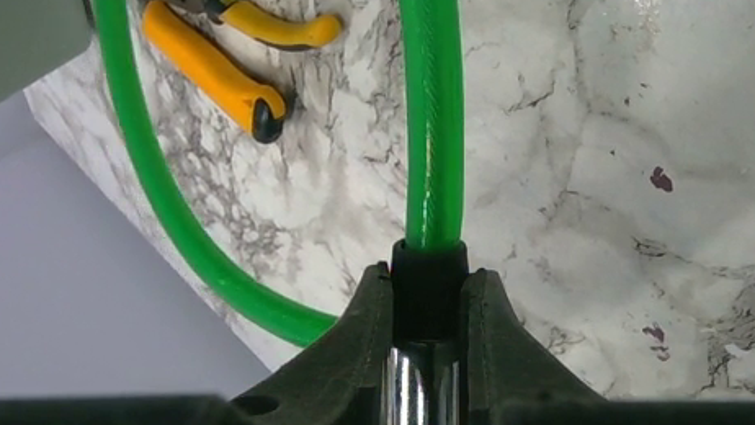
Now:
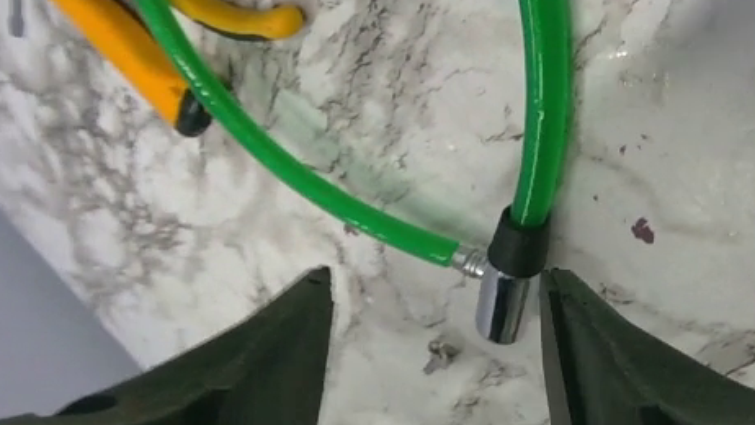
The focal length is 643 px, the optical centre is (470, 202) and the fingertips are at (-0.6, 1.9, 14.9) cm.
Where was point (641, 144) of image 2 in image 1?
[642, 93]
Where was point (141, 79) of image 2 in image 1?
[222, 97]
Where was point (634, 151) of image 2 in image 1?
[638, 100]
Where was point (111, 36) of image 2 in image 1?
[196, 64]
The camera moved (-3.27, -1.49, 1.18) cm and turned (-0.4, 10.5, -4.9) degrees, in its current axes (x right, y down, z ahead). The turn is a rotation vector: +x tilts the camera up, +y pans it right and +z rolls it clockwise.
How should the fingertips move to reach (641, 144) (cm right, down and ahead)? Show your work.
In image 1: (642, 93)
Lens distortion: small
With the camera's turn undone = (642, 93) rotated by (0.4, -10.5, 4.9) degrees = (529, 102)
Shift in x = 529 - 641 = -112 px
Pixels from centre = 529 - 470 = 59 px
Depth = (focal length * move right - pixels from centre * move ahead) / shift = (643 * (-3.27) - 59 * 1.18) / (-112) = (-2102.61 - 69.62) / (-112) = -2172.23 / (-112) = 19.4 cm
Right of the camera = (x - centre x) * depth / focal length = (641 - 470) * 19.4 / 643 = 5.2 cm
Down from the camera = (y - centre y) * depth / focal length = (144 - 202) * 19.4 / 643 = -1.7 cm
Offset = (right, down, depth) - fingertips = (5.2, -1.7, 19.4) - (-0.6, 1.9, 14.9) = (5.8, -3.6, 4.5) cm
Between the fingers? no
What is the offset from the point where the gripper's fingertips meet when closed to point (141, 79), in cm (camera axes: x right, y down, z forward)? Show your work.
In image 1: (222, 97)
Lens distortion: small
With the camera's turn undone = (222, 97) rotated by (0.4, -10.5, 4.9) degrees = (86, 54)
Shift in x = 86 - 141 = -55 px
Pixels from centre = 86 - 470 = -384 px
Depth = (focal length * move right - pixels from centre * move ahead) / shift = (643 * (-3.27) - (-384) * 1.18) / (-55) = (-2102.61 - (-453.12)) / (-55) = -1649.49 / (-55) = 30.0 cm
Right of the camera: about -15.5 cm
Down from the camera: about -5.8 cm
Offset = (right, down, depth) - fingertips = (-15.5, -5.8, 30.0) - (-0.6, 1.9, 14.9) = (-14.9, -7.7, 15.1) cm
Between the fingers? no
